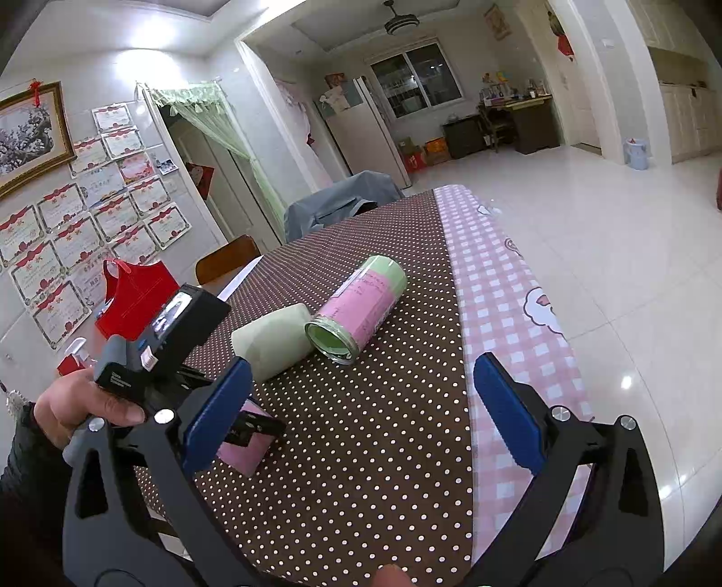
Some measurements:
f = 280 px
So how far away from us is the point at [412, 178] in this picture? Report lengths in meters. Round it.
I'd estimate 4.04 m.
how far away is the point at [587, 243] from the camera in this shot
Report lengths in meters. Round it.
It's 1.22 m away.
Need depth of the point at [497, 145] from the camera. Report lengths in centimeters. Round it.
Somewhere near 375 cm.
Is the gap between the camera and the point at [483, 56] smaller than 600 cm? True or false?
true
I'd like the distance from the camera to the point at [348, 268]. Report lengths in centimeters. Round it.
54 cm, roughly.
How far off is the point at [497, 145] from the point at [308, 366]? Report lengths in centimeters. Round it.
About 468 cm, straight-line.
